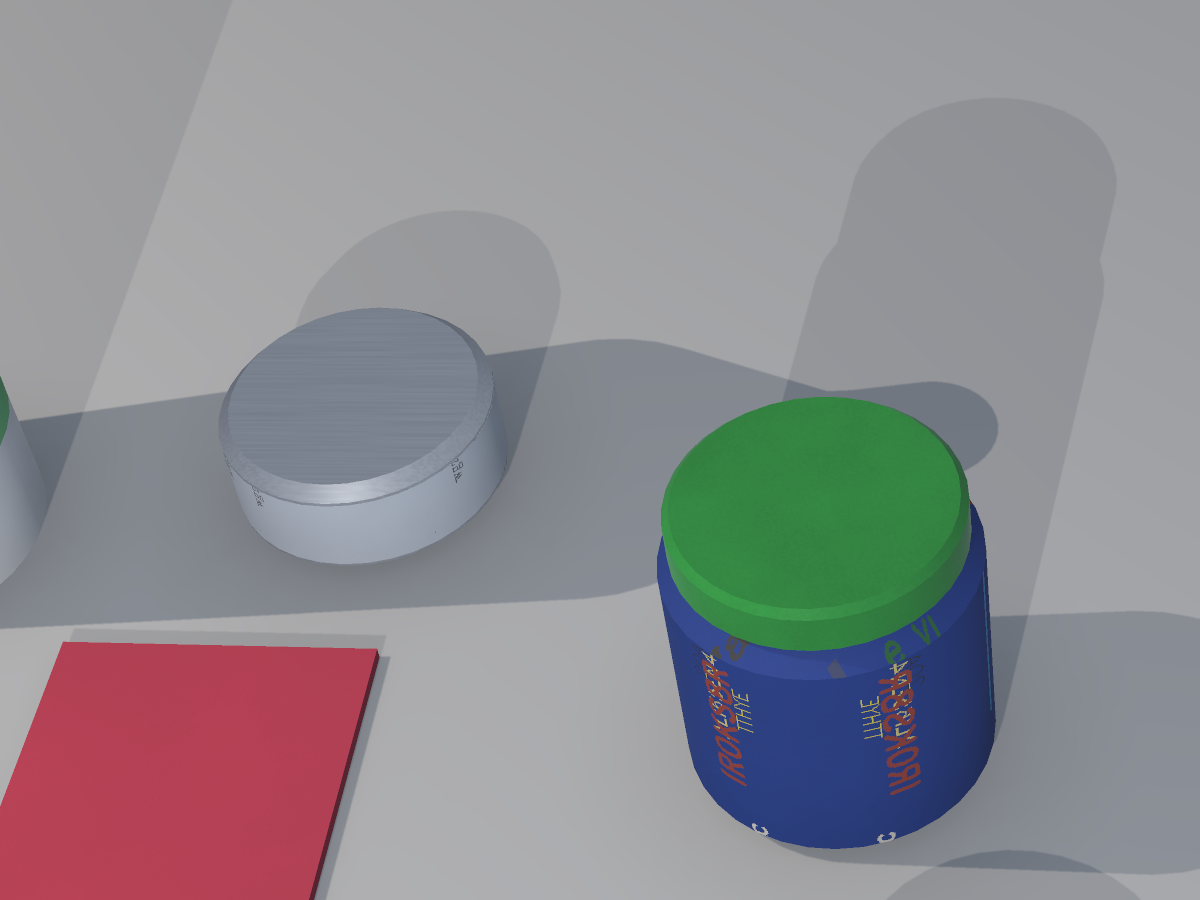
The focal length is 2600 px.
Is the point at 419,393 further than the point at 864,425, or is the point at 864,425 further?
the point at 419,393

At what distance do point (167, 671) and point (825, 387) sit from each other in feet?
0.721

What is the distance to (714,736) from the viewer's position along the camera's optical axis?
66.9cm

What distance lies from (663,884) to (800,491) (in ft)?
0.379

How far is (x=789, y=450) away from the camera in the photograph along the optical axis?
0.659 meters

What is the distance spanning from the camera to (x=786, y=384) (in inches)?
32.04

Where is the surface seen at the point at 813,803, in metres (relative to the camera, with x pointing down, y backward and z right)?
(0.090, -0.666, 0.055)

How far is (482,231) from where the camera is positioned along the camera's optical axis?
0.888 m

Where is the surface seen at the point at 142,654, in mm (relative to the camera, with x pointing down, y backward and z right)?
(60, -766, -135)

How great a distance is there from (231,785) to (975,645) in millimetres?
214

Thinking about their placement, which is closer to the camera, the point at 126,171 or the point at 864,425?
the point at 864,425

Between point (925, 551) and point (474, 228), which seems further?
point (474, 228)

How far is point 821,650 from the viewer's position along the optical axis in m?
0.631

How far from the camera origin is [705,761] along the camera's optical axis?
685 millimetres

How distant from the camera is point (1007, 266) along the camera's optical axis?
838 millimetres

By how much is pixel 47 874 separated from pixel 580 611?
0.168 meters

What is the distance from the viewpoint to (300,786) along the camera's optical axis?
28.42 inches
